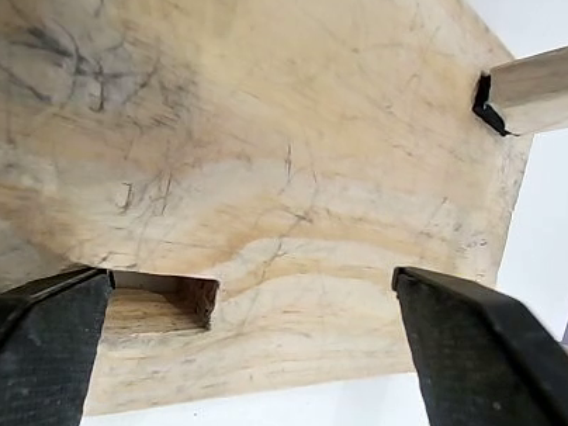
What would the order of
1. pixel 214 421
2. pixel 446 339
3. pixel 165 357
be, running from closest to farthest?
pixel 446 339 < pixel 165 357 < pixel 214 421

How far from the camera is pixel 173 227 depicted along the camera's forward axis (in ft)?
0.32

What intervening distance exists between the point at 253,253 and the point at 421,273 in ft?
0.14

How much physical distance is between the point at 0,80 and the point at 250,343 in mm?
84

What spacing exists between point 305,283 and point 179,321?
40 mm

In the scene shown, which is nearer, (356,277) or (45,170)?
(45,170)

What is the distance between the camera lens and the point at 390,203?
0.483ft

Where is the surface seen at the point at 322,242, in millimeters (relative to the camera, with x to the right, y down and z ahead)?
(11, 9, 128)

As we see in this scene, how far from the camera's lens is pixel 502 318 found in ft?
0.22

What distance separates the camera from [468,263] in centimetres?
19.7

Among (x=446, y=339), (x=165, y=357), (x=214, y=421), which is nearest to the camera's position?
(x=446, y=339)

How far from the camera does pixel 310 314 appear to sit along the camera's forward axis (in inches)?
5.12

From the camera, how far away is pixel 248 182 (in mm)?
108

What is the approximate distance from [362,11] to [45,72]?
8.6 centimetres

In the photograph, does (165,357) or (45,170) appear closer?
(45,170)

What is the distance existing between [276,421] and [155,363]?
2.53 inches

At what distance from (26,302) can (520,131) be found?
7.82 inches

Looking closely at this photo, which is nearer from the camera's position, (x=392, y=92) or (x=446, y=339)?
(x=446, y=339)

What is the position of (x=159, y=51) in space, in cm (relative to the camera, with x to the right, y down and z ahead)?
(-2.5, -3.3, 8.9)

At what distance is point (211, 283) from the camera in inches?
4.23

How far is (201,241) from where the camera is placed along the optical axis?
0.335ft

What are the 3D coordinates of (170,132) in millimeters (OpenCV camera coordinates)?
(-25, -17, 93)

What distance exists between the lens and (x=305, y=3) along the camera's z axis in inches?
4.40
